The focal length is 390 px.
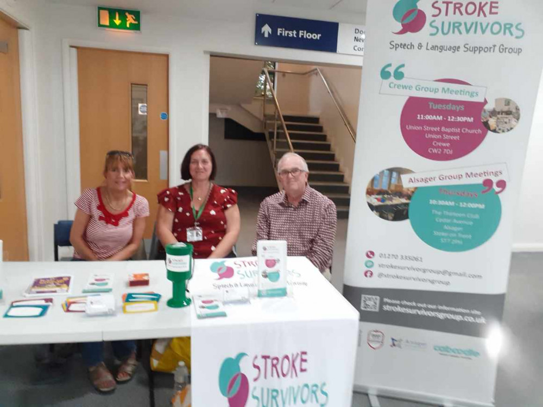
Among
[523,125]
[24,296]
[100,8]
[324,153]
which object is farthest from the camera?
[324,153]

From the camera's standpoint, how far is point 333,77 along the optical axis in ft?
22.8

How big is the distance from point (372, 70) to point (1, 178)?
2617 millimetres

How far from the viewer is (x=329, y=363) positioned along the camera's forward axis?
144cm

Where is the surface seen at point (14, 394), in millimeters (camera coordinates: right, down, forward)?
(-1277, 950, 1945)

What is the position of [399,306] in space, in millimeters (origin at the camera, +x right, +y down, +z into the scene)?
(644, 521, 1975)

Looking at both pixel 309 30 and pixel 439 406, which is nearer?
pixel 439 406

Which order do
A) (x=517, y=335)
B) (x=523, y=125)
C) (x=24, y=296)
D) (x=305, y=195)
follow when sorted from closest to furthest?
(x=24, y=296) < (x=523, y=125) < (x=305, y=195) < (x=517, y=335)

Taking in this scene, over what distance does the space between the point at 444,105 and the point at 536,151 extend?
12.5 ft

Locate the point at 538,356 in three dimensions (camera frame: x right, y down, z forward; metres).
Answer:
(1.76, 1.01, 2.59)

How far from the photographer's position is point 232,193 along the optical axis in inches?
99.0

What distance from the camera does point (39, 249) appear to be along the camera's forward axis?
3.36m

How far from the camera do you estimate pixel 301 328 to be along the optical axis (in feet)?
4.57

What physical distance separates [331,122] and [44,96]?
4.99 meters

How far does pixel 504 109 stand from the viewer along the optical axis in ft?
5.78

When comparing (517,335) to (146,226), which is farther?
(146,226)

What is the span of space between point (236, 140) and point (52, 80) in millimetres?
5326

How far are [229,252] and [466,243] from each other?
1.36 m

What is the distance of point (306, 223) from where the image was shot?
7.52 feet

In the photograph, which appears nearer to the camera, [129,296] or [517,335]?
[129,296]

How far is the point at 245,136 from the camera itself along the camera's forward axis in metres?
8.62

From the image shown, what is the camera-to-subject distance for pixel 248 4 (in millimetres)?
3467

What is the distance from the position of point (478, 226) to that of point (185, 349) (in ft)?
5.16
